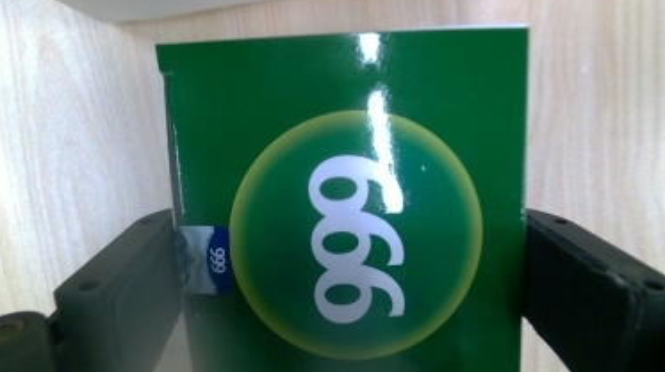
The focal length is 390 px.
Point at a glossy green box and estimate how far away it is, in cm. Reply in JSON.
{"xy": [348, 134], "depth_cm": 7.5}
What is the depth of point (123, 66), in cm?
14.8
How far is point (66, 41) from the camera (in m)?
0.147
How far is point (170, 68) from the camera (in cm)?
7.3
